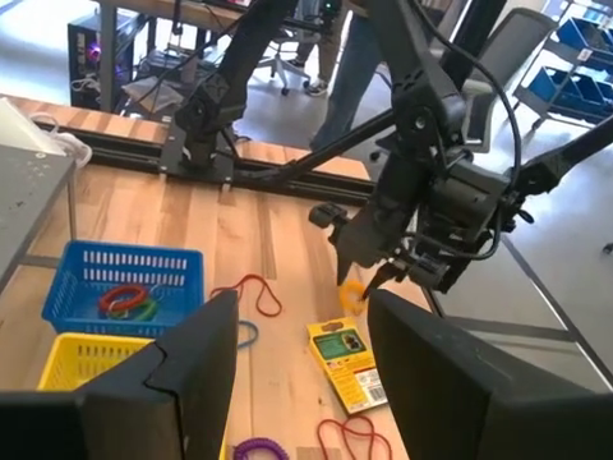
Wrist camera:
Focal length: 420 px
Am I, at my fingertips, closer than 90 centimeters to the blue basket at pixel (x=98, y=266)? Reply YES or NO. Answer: YES
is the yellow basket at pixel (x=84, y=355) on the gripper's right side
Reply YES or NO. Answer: NO
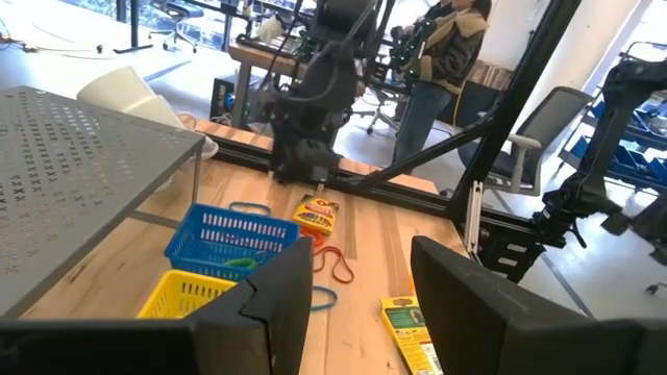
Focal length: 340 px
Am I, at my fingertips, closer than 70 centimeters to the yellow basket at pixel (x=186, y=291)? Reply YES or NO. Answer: YES
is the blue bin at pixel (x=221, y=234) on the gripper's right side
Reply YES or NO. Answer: NO
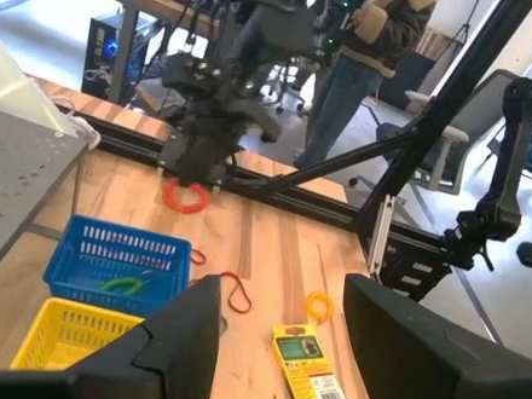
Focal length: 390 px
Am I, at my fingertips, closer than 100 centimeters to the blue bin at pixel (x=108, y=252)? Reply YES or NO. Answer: YES
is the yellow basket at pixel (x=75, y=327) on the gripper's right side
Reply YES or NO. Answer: NO
